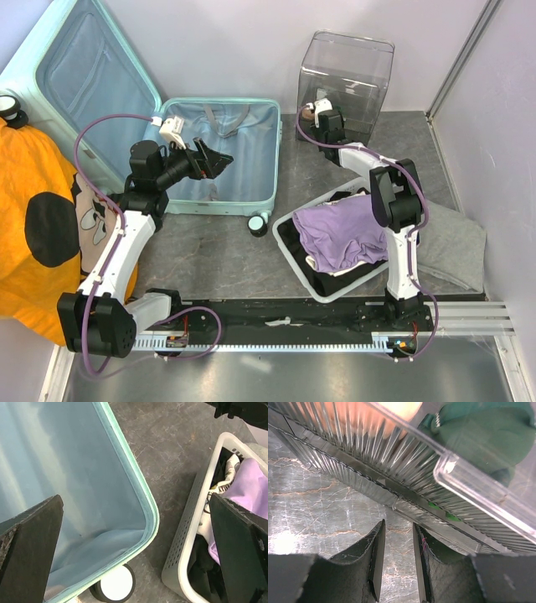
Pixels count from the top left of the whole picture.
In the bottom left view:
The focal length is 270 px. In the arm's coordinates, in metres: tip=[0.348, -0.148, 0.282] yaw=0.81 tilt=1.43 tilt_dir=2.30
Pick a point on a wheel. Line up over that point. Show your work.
Wheel: at (114, 584)
Spot straight below the gripper: (38, 570)
Gap right in the image: about 0.094 m
Gap up in the image: about -0.016 m
Image right, in the arm's axes = (cos(yaw), sin(yaw)) = (cos(0.81), sin(0.81)) = (0.689, 0.724)
Image up, in the arm's axes = (-sin(yaw), cos(yaw)) = (-0.724, 0.689)
Move = gap right * image right + gap up * image up = 0.094 * (0.689, 0.724) + (-0.016) * (-0.724, 0.689) = (0.076, 0.057) m
New position = tip + move = (0.348, -0.148) + (0.076, 0.057) = (0.424, -0.091) m
Length of the move = sqrt(0.076^2 + 0.057^2) = 0.095 m
Lined up already (within 0.02 m)? 0.095 >= 0.02, so no
